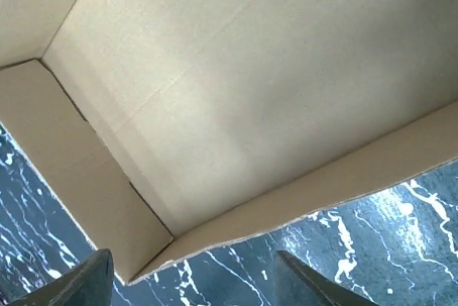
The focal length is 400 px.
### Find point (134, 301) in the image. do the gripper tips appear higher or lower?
higher

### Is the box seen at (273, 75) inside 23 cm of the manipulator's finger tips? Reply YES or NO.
YES

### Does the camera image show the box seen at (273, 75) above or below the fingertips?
above

